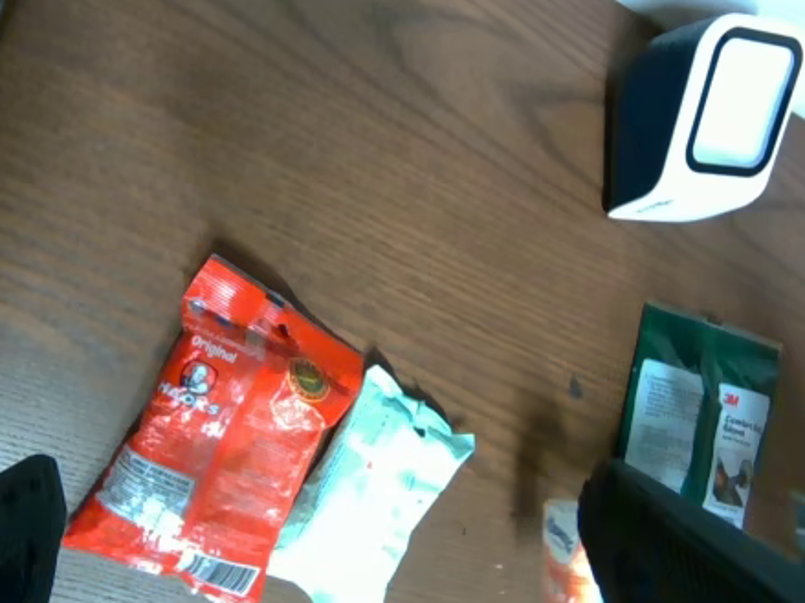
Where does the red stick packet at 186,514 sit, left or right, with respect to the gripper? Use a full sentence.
Relative to my fingers, the red stick packet at 186,514 is on my left.
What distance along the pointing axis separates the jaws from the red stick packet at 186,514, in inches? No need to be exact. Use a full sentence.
Counting only the direction the gripper points, the red stick packet at 186,514 is ahead of the jaw tips by 6in.
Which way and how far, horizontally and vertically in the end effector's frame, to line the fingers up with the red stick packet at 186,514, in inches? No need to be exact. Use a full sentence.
In the tool frame, pointing the fingers straight at the red stick packet at 186,514 calls for a shift of 3in left and 6in down.
